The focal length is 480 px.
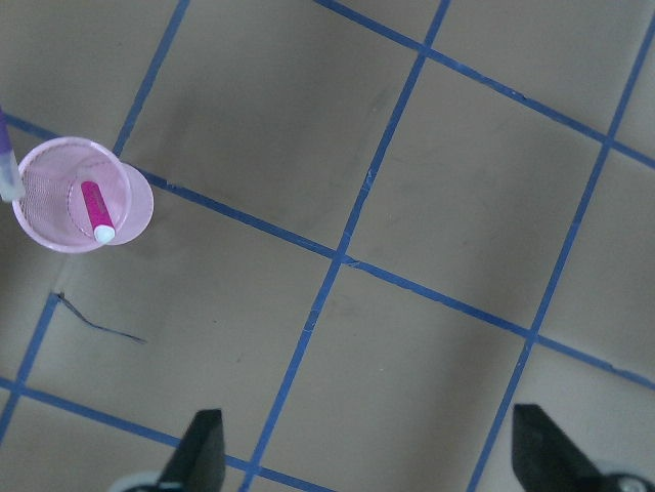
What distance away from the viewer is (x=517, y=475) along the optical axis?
0.142 metres

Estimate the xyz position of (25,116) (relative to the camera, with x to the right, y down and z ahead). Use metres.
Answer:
(-0.295, -0.126, 0.459)

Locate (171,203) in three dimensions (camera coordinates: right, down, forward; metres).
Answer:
(-0.159, -0.043, 0.479)

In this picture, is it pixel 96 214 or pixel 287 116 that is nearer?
pixel 96 214

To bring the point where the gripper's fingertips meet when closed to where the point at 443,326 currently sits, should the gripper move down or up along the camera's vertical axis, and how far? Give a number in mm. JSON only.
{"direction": "down", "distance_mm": 30}

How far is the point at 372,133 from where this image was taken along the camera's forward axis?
1.652ft

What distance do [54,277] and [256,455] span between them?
272mm

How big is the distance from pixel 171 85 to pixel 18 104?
0.145 m

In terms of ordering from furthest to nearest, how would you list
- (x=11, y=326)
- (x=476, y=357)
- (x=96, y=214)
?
(x=476, y=357) > (x=11, y=326) > (x=96, y=214)

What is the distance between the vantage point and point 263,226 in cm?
49.2

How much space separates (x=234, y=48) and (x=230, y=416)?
0.377m

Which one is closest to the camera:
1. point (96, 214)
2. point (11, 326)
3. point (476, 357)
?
point (96, 214)

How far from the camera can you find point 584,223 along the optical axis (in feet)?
1.767

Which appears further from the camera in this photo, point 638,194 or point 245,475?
point 638,194

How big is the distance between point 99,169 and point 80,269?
0.327 ft

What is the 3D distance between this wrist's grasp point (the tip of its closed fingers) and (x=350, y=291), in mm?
346

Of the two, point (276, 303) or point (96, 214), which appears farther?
point (276, 303)

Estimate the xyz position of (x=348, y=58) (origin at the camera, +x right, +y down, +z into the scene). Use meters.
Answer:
(0.020, -0.195, 0.498)

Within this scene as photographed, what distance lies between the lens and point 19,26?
1.496 ft

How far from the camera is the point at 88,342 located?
473 mm

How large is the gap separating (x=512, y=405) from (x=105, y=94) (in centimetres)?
54.0

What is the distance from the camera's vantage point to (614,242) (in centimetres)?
54.4

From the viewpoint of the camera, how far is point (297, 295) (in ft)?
1.635

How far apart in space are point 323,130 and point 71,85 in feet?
0.825

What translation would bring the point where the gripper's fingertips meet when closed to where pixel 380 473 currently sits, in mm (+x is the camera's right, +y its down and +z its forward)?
(43, 188, 355)

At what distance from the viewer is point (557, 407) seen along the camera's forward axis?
54.0 cm

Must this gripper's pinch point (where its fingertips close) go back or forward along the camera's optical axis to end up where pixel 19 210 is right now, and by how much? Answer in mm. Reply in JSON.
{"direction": "forward", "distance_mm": 210}
